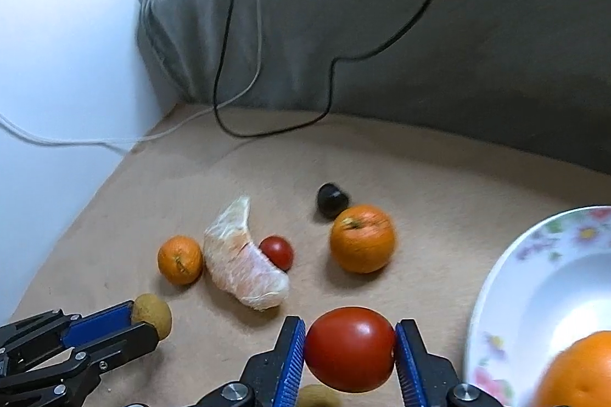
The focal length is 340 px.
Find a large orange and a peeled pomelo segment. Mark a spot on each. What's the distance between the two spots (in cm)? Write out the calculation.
Large orange: pixel (363, 231), depth ≈ 19.5 cm
Peeled pomelo segment: pixel (237, 266), depth ≈ 20.9 cm
Gap across the image ≈ 8.2 cm
Depth gap = 20.9 − 19.5 = 1.4 cm
Distance = √(gap across the image² + depth gap²) = √(8.2² + 1.4²) = 8.3 cm
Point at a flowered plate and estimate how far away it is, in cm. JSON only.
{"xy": [585, 271], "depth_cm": 16.0}
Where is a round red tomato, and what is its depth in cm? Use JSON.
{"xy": [350, 343], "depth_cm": 10.6}
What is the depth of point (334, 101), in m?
0.318
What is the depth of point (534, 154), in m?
0.239
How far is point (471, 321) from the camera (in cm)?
17.8
